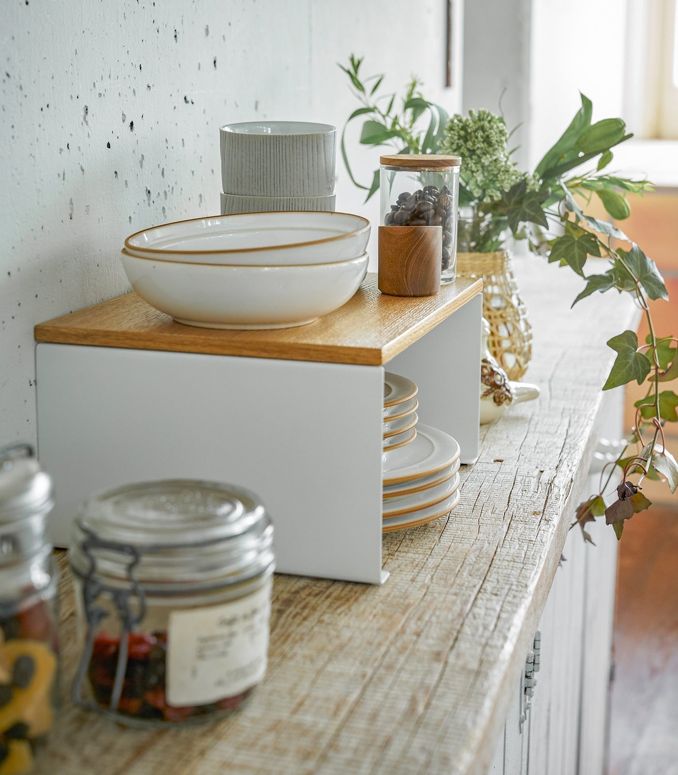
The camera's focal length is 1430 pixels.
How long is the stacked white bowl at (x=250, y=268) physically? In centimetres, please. 17.8cm
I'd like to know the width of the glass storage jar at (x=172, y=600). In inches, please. 4.6in
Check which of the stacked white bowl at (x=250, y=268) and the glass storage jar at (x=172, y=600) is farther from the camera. The stacked white bowl
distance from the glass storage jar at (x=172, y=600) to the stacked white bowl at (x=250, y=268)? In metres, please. 0.270m
